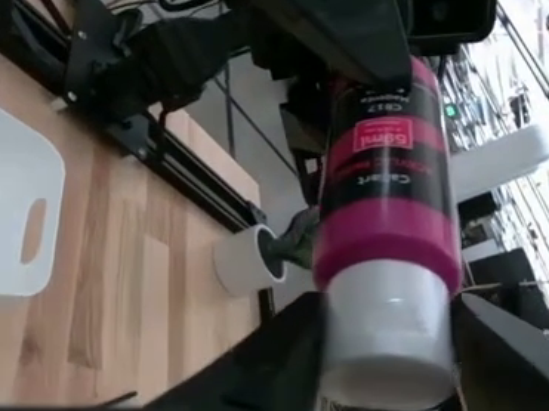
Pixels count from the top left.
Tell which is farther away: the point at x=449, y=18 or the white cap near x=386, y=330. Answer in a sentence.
That would be the point at x=449, y=18.
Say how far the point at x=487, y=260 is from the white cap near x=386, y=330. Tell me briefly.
Looks like 3.72 m.
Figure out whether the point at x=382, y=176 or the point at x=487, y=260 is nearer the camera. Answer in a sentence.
The closer one is the point at x=382, y=176.
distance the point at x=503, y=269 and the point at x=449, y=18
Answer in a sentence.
They're about 3.51 m apart.
